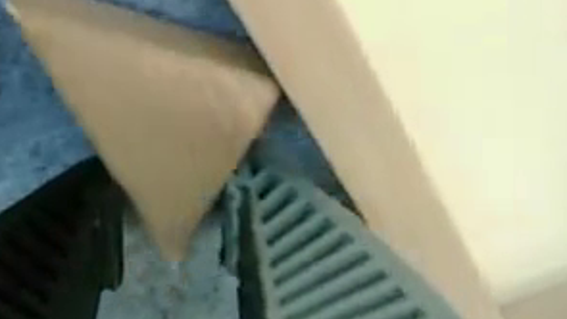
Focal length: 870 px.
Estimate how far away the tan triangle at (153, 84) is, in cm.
10.5
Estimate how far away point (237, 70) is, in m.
0.101
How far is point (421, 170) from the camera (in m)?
0.111
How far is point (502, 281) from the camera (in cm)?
12.8
